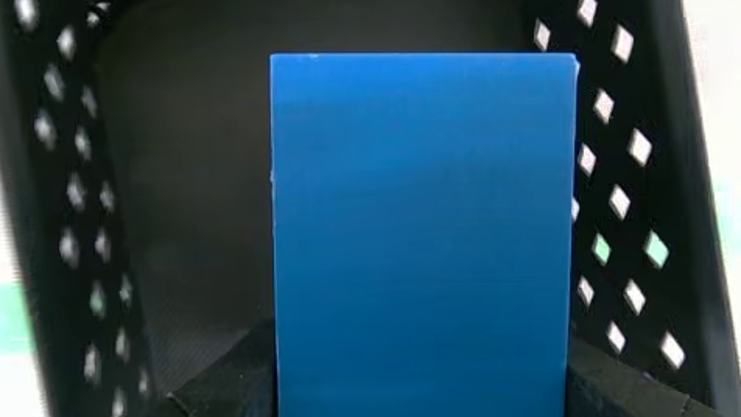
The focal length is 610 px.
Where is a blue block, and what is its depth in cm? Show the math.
Pixel: (422, 167)
Edge pixels: (277, 334), (567, 334)
Span in the image = 567 − 277 = 290 px
True span ≈ 4.1 cm
Distance = focal length × true span ÷ span in the image = 610 × 4.1 ÷ 290 = 8.6 cm
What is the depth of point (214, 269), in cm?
16.7
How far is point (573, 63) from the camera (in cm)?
8.1
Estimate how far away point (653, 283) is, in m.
0.143
